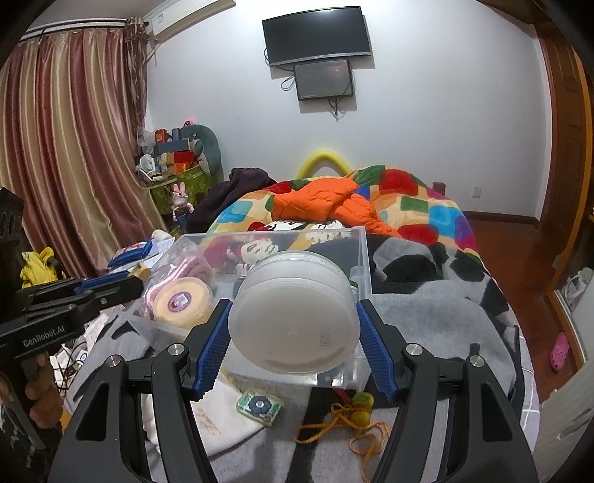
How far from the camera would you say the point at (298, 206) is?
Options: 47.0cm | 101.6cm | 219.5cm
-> 47.0cm
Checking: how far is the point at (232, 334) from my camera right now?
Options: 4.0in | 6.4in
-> 4.0in
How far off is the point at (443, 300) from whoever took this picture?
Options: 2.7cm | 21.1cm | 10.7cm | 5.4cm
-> 21.1cm
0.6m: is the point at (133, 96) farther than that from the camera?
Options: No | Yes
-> Yes
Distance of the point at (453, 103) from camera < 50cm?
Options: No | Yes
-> No
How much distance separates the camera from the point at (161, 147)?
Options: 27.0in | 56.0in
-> 56.0in
